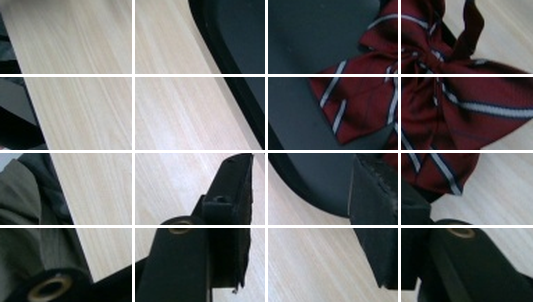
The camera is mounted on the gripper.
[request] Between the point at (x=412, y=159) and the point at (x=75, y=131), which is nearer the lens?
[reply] the point at (x=412, y=159)
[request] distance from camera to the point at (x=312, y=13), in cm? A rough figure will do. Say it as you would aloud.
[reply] twenty-seven centimetres
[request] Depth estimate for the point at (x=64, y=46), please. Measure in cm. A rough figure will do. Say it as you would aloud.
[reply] thirty-four centimetres
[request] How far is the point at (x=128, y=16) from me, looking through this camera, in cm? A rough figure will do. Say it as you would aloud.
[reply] thirty-two centimetres
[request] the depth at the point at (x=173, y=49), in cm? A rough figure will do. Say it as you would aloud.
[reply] thirty centimetres
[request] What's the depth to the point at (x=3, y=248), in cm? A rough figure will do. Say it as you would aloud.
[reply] thirty-four centimetres
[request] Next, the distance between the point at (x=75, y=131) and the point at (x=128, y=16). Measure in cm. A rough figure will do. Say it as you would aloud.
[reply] thirteen centimetres
